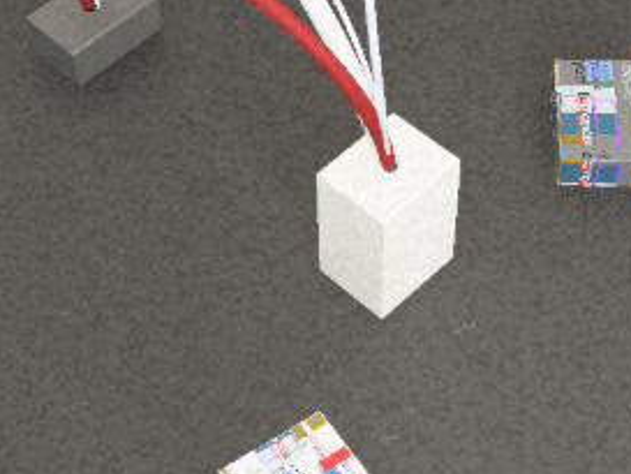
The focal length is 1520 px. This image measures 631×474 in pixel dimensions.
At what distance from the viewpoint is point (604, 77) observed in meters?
1.108

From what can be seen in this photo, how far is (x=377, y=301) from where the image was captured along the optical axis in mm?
1009

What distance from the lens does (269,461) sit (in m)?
0.729

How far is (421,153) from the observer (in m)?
0.967

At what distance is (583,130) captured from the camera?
1079mm

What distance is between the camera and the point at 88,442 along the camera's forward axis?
0.973 metres
